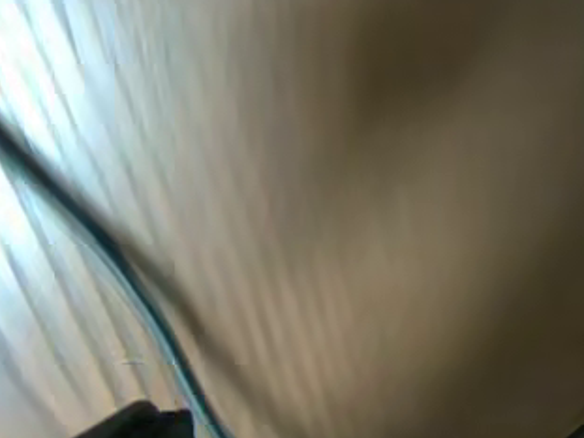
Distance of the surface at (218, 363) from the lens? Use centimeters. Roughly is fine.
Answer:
18 cm
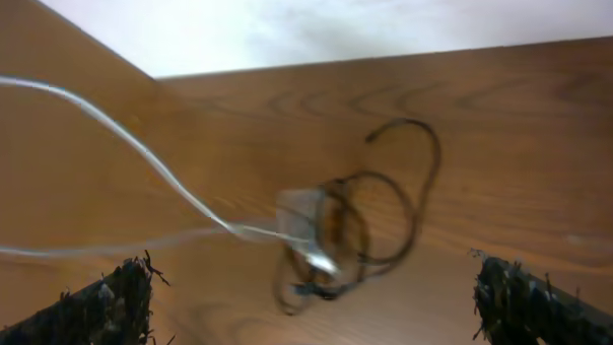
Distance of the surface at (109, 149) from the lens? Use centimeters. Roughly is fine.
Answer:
96 cm
